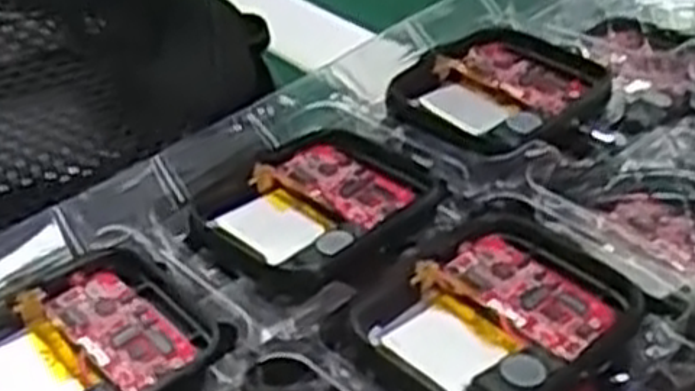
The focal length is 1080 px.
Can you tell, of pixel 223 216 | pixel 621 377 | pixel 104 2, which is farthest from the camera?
pixel 104 2

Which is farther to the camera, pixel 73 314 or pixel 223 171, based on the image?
pixel 223 171

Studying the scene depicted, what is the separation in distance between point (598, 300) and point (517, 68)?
78 millimetres

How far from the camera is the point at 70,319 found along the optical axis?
19.1 centimetres

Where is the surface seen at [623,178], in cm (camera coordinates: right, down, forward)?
(5.7, -0.3, 22.3)

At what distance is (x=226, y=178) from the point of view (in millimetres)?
222

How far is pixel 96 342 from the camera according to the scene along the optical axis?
0.618 ft

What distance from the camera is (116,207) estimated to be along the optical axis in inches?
8.36

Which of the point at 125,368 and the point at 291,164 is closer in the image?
the point at 125,368

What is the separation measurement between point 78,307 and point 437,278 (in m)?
0.065

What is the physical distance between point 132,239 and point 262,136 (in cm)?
4.0

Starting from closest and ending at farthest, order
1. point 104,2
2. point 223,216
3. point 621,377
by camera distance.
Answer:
point 621,377, point 223,216, point 104,2

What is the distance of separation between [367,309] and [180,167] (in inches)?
2.31

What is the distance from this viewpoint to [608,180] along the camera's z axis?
0.222 m

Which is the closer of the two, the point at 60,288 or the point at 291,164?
the point at 60,288

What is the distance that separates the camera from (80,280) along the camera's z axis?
0.197m

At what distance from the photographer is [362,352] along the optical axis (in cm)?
18.0

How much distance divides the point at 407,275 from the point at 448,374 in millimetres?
23

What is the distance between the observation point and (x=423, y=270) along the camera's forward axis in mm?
195

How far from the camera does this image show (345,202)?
8.44 inches

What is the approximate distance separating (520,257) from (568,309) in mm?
15

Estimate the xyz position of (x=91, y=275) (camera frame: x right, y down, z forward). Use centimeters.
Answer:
(-4.7, 1.5, 19.8)

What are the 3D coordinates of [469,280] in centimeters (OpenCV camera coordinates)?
(2.2, 1.5, 19.2)
